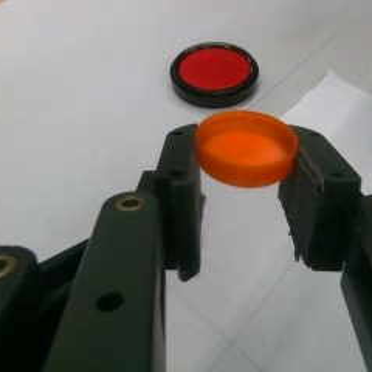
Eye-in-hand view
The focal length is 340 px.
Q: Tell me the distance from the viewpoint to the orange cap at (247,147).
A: approximately 0.104m
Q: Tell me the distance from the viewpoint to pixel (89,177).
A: approximately 0.221m
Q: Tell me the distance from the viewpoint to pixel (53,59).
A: approximately 0.303m
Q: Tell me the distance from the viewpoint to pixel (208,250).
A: approximately 0.184m
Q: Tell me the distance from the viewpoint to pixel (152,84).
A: approximately 0.273m
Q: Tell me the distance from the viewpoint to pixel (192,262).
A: approximately 0.086m
